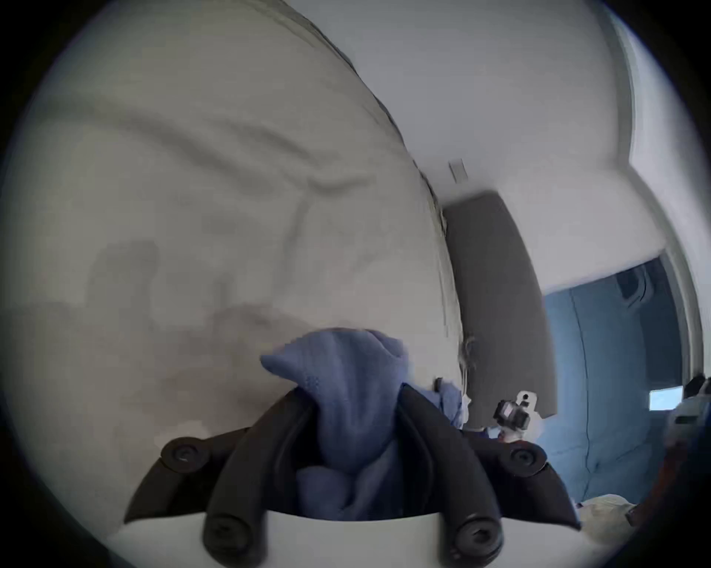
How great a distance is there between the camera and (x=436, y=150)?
106.6cm

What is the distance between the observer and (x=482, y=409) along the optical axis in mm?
800

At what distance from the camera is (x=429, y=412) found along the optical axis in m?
0.070

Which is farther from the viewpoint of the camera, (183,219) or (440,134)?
(440,134)

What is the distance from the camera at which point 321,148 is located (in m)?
0.269

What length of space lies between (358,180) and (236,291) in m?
0.314

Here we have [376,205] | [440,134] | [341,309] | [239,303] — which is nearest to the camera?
[239,303]

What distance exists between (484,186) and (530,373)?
4.018ft

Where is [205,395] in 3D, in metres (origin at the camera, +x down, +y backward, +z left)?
(0.072, -0.101, 0.097)

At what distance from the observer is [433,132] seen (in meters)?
0.967

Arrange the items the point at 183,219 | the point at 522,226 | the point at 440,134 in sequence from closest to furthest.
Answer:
1. the point at 183,219
2. the point at 440,134
3. the point at 522,226

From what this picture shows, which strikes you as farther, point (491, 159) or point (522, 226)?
point (522, 226)

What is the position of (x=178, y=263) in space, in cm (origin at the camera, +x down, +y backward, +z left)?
(-1.3, -9.9, 10.9)

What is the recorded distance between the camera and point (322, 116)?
11.70 inches

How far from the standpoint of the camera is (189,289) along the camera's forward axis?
0.345 ft

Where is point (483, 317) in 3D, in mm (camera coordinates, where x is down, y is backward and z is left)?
(184, -1041, -719)

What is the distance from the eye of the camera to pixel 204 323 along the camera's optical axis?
11.1 centimetres

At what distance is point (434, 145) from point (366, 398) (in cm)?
139.5

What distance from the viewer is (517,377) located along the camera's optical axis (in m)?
0.779

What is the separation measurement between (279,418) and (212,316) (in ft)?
0.288

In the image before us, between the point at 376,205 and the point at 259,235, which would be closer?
the point at 259,235

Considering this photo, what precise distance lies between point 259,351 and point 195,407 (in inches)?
2.52

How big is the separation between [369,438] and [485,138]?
1484 mm
